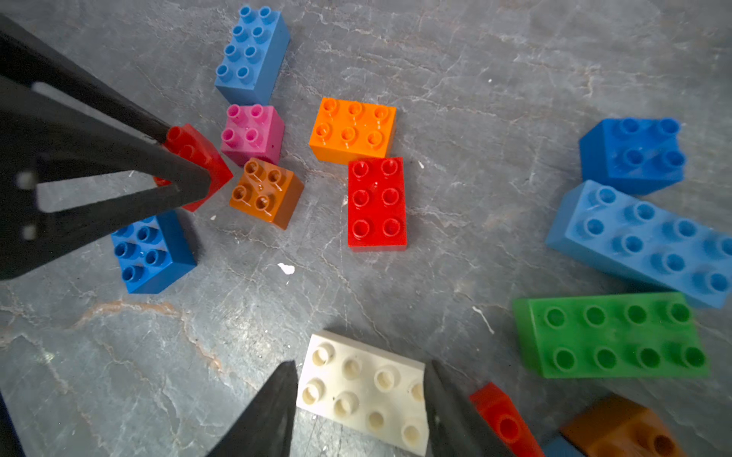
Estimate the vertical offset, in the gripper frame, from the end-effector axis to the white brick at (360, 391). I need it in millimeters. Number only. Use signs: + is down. 31
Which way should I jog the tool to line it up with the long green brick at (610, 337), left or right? right
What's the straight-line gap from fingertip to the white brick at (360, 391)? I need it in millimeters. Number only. 34
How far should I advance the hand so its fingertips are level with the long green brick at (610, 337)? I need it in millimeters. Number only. 18
